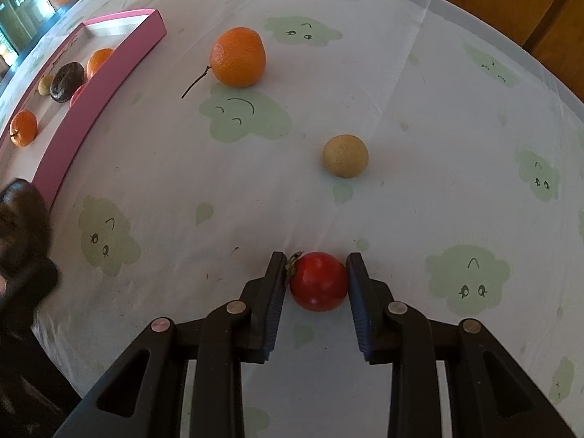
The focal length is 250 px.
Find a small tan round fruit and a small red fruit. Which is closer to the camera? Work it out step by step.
Small tan round fruit: pixel (345, 155), depth ≈ 13.0 cm
Small red fruit: pixel (318, 287), depth ≈ 10.7 cm
Depths: 10.7 < 13.0
Answer: small red fruit
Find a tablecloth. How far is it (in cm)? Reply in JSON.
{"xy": [445, 111], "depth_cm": 16.5}
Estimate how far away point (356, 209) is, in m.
0.138
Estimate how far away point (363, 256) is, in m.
0.130
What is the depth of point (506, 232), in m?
0.138
